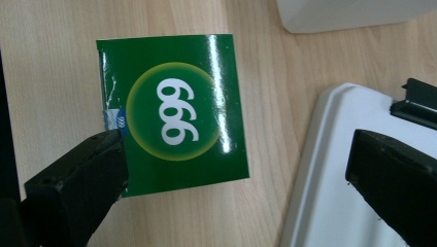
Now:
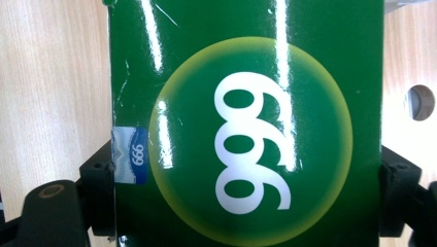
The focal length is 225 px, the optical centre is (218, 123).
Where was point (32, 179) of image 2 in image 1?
hidden
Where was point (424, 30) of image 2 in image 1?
out of view
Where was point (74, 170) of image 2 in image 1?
hidden
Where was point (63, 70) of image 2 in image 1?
hidden
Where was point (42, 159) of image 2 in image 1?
hidden
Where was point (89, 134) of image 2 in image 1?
hidden
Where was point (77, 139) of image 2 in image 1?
hidden
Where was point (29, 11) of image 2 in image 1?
out of view
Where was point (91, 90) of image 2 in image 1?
hidden
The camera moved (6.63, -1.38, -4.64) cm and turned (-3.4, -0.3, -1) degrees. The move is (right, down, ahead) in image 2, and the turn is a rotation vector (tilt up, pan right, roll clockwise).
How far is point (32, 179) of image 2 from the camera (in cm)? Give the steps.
In image 1: hidden, so can't triangulate
Depth ~ 22.9 cm
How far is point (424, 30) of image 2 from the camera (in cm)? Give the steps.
In image 1: out of view, so can't triangulate
Depth ~ 30.4 cm
